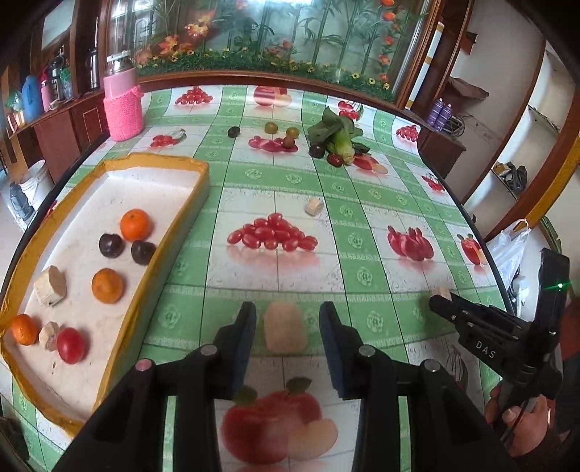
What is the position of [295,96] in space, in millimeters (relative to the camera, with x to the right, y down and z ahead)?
(23, -365, 438)

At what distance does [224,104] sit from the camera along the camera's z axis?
1.401 ft

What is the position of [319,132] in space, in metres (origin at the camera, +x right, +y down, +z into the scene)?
(0.062, -0.221, 0.373)

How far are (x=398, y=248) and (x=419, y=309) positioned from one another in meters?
0.086

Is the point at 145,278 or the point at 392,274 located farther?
the point at 392,274

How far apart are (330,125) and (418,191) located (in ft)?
0.713

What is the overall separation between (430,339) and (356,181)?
0.858ft

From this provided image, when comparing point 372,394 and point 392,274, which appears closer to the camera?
point 372,394

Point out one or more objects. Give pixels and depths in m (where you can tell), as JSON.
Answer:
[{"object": "yellow-rimmed white tray", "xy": [170, 232], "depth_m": 0.166}, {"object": "green-and-white fruit-print cloth", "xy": [363, 203], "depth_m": 0.309}, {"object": "pale chunk", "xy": [284, 332], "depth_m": 0.181}, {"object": "pink knitted jar", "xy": [122, 109], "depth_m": 0.261}, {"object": "red fruit", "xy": [71, 345]}]

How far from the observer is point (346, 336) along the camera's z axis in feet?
0.276

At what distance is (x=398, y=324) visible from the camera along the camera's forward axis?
204mm

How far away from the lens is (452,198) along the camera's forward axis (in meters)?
0.408

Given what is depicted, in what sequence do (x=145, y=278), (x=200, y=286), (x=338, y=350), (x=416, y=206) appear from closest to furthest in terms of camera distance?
1. (x=338, y=350)
2. (x=145, y=278)
3. (x=200, y=286)
4. (x=416, y=206)

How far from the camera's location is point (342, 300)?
0.687 feet

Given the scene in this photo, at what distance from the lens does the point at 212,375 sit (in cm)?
6.6

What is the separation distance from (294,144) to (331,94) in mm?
910

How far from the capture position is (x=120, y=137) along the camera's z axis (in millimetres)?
303

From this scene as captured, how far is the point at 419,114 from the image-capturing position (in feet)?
3.769
